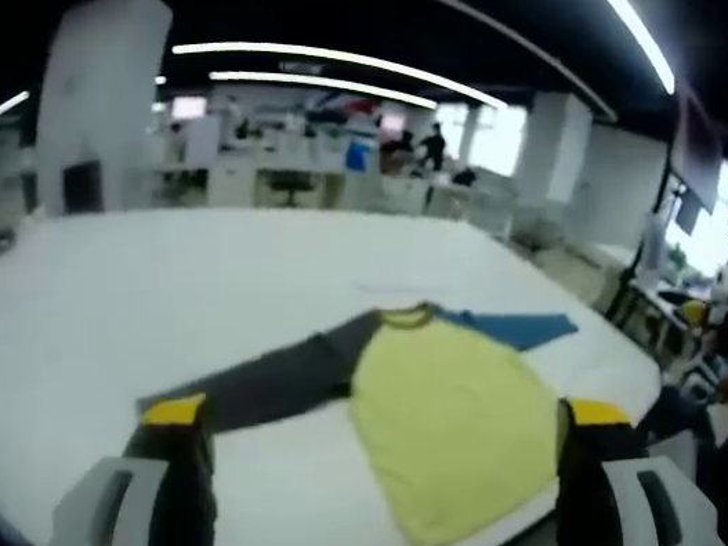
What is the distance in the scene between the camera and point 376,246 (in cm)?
92.4

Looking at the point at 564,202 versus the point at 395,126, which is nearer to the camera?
the point at 564,202

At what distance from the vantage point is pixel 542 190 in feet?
12.441

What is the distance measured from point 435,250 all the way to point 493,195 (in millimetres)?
2040

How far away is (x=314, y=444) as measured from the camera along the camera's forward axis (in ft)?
1.033

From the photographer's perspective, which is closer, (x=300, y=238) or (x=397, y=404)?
(x=397, y=404)

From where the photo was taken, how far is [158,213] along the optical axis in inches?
36.05

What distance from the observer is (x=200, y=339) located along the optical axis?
1.426ft

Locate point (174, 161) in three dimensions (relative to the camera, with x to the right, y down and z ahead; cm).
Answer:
(-164.5, -96.4, 201.7)

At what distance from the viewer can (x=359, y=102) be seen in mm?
5688

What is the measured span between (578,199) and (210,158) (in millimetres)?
5556

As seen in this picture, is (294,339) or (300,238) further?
(300,238)

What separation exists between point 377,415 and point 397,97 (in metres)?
6.885

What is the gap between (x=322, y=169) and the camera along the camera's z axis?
249.7cm

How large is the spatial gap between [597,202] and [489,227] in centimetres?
325.4

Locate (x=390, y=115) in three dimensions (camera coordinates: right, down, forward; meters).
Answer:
(0.459, -2.992, 4.998)

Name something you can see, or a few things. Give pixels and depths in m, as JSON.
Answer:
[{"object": "grey sleeve", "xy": [254, 387], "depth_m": 0.374}, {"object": "blue sleeve", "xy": [517, 326], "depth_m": 0.615}]

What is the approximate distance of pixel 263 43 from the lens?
3469 mm
